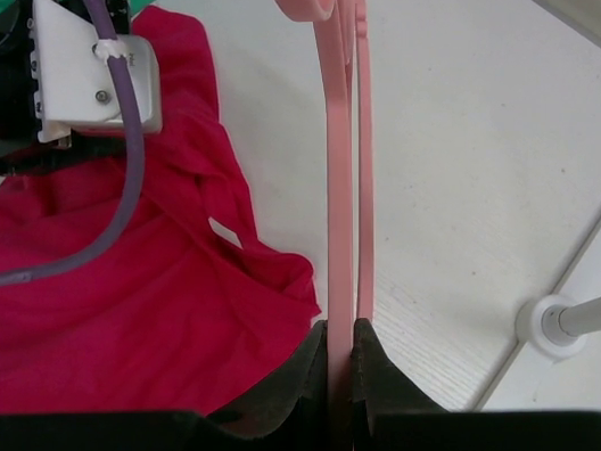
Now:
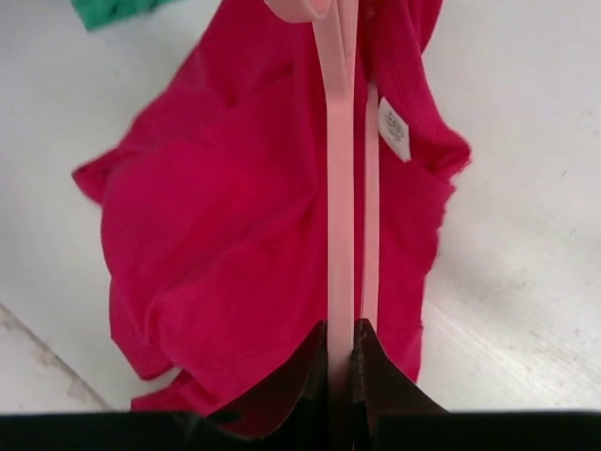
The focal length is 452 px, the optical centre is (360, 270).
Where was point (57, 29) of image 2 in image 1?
out of view
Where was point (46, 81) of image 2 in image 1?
out of view
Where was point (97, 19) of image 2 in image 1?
out of view
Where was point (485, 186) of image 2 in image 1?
[320, 250]
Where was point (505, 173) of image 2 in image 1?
hidden
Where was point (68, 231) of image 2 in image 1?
out of view
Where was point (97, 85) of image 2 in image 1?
out of view
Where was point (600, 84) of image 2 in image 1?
[419, 164]
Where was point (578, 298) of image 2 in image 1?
[396, 346]
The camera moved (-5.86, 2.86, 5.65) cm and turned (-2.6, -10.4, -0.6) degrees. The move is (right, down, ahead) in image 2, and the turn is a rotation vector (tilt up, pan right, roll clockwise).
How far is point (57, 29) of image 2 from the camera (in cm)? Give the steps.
In image 1: out of view, so can't triangulate
Depth ~ 39.2 cm
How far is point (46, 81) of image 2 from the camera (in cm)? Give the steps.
In image 1: out of view, so can't triangulate
Depth ~ 38.1 cm
